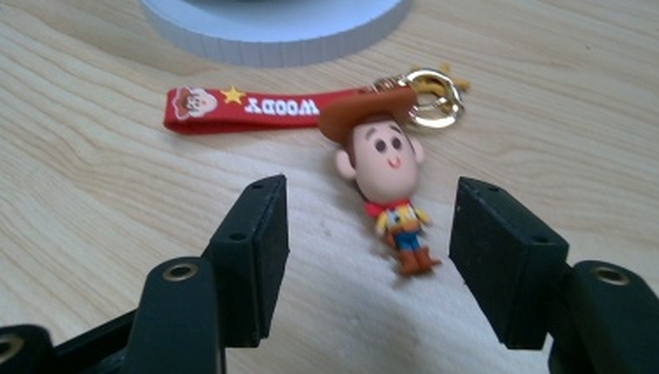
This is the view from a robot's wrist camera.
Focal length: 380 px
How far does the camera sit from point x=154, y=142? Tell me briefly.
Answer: Somewhere near 0.17 m.
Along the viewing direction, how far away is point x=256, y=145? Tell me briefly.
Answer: Maybe 0.17 m.
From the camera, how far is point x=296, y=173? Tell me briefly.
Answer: About 0.16 m.
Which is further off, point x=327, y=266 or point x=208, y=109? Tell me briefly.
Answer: Point x=208, y=109 is further.
